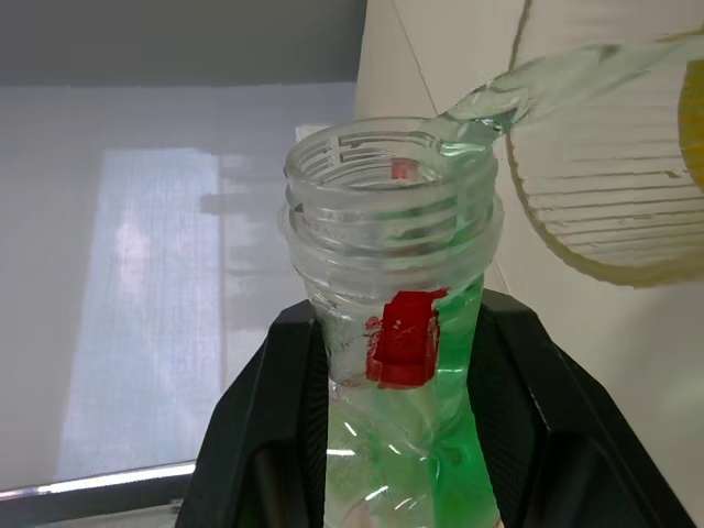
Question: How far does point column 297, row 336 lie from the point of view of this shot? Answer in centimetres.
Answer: approximately 7.2cm

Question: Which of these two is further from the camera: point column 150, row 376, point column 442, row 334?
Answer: point column 150, row 376

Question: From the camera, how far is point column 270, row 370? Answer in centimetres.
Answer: approximately 6.7cm

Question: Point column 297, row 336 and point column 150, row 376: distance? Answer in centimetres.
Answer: approximately 78.0cm

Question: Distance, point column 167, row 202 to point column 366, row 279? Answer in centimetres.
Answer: approximately 88.0cm

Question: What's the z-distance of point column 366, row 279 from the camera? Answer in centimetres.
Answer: approximately 6.6cm

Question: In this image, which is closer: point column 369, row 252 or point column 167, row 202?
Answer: point column 369, row 252

